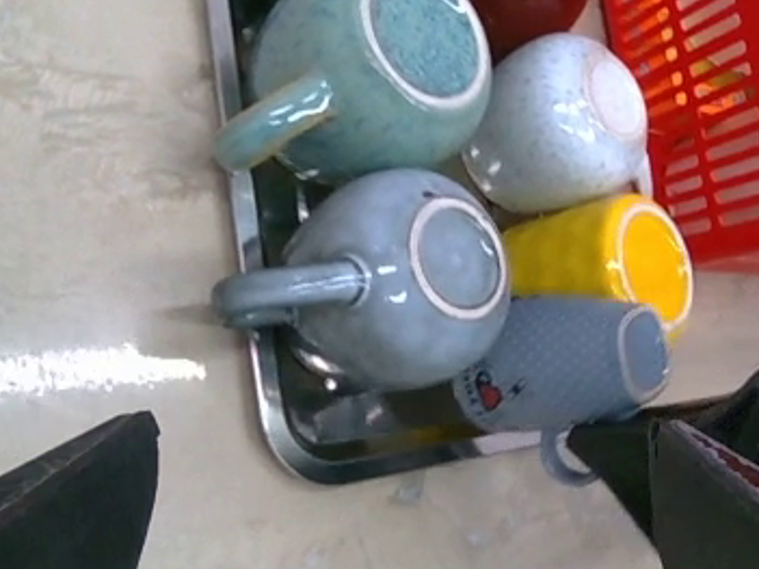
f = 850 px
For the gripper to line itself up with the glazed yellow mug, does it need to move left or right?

right

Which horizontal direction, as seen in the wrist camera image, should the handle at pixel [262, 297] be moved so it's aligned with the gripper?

right

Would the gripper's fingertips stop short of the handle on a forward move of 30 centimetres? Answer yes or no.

No

